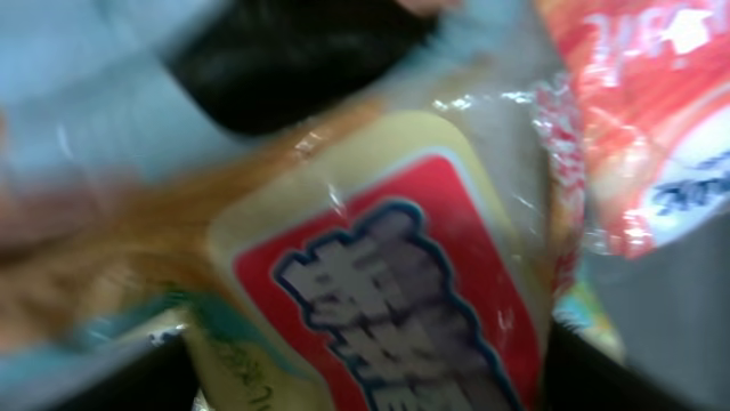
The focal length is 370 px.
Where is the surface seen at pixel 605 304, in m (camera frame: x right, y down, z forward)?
(0.094, 0.038, 0.144)

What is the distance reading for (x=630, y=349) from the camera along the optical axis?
0.153 metres

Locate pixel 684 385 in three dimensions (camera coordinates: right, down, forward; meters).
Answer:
(0.139, 0.078, 0.160)

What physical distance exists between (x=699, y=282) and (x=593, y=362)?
12.1 cm

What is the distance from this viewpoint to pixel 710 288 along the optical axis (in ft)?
0.488

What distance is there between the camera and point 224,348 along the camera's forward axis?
3.07 inches

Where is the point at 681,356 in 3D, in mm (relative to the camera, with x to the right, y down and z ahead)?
(135, 64, 157)

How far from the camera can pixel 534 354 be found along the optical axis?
0.077 m

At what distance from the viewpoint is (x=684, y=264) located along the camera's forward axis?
0.475 ft

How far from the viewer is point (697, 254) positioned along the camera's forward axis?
144 millimetres

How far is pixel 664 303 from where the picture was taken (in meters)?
0.149

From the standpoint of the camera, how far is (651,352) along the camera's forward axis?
0.155 m

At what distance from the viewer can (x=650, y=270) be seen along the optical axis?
0.144 metres
